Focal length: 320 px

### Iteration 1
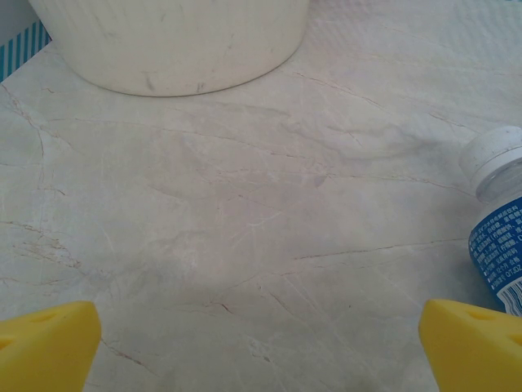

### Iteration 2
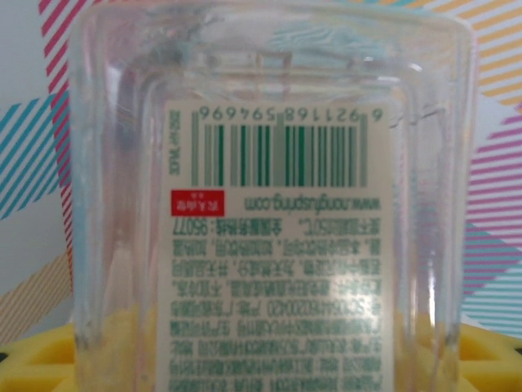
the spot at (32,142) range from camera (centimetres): 22
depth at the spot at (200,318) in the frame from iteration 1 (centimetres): 14
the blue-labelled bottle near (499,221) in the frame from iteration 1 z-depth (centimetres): 12
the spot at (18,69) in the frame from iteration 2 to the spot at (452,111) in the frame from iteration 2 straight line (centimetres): 28
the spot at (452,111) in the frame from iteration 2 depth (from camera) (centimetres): 22
